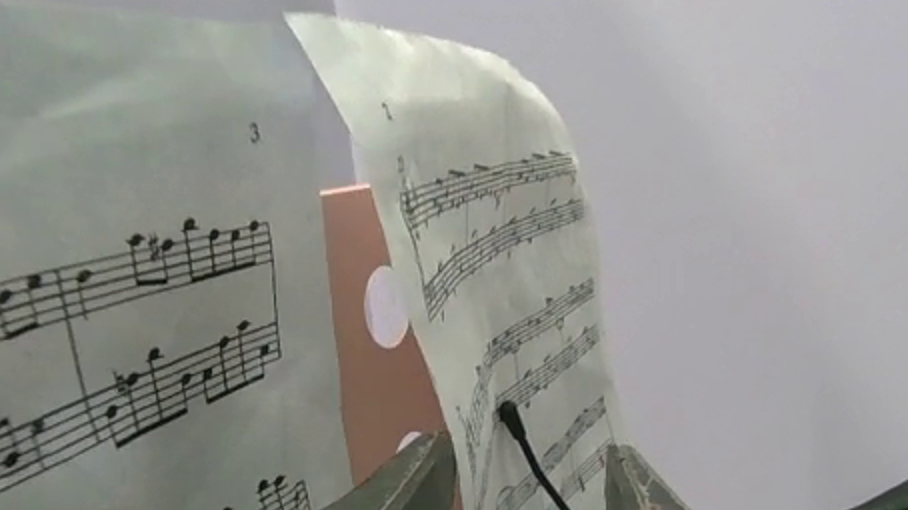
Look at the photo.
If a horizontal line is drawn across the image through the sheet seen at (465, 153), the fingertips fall below it.
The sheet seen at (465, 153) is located 0.11 m from the end effector's fingertips.
